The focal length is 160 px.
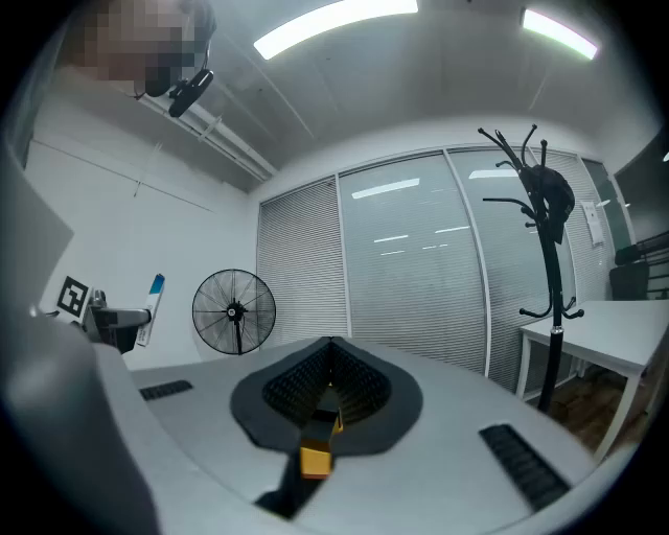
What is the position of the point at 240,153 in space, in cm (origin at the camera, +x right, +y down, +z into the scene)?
(-107.8, -127.8, 142.7)

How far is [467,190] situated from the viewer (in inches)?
40.04

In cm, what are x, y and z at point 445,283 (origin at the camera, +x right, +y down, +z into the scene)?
(82.7, 14.4, 103.5)

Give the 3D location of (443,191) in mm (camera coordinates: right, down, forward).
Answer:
(912, -611, 1103)

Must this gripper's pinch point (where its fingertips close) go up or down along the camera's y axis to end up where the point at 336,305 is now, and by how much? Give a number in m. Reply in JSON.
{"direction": "down", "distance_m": 0.304}

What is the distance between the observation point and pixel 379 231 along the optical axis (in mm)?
1274

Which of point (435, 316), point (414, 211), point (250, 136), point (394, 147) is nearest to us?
point (435, 316)

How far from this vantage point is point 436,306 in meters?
1.04

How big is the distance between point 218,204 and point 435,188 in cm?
231.0

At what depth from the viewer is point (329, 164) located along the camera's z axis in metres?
1.54

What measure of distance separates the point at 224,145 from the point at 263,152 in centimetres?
86.1

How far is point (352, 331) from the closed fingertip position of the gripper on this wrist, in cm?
126.1

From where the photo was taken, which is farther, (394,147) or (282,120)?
(282,120)

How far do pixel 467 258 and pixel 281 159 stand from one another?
236.8cm

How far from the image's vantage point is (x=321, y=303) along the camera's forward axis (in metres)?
1.39

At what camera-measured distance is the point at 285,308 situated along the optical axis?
1522 millimetres

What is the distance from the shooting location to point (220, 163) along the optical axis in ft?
5.33

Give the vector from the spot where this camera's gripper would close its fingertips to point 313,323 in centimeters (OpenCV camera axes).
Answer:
(-19.6, 49.1, 128.8)

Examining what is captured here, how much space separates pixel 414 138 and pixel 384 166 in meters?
0.48

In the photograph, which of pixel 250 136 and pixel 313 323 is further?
pixel 250 136

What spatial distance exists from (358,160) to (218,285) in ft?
5.91

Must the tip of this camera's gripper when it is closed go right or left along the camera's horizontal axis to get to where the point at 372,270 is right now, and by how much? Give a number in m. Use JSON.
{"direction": "right", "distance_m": 0.312}

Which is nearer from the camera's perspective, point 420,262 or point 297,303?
point 420,262

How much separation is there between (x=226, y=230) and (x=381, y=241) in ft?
5.69

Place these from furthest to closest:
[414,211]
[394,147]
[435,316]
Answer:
1. [394,147]
2. [414,211]
3. [435,316]

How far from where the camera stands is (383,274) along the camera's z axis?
1223 mm

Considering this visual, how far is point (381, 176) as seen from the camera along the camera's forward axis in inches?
52.38
